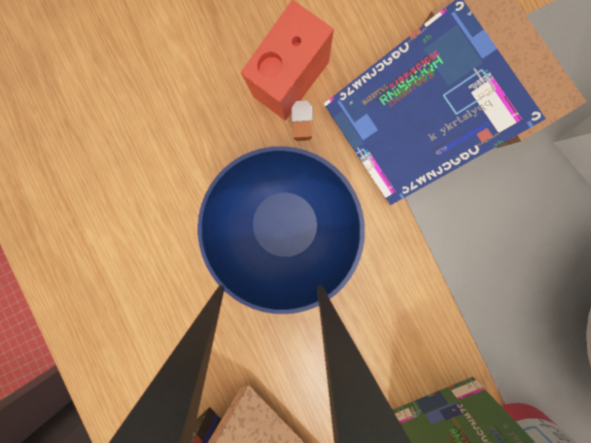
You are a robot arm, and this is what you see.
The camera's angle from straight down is 6 degrees.
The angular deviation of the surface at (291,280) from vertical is 40 degrees.
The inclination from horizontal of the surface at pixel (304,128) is 0 degrees.
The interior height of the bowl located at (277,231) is 5 centimeters.
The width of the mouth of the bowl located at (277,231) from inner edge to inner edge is 11 centimeters.
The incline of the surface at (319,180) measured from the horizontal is 56 degrees.
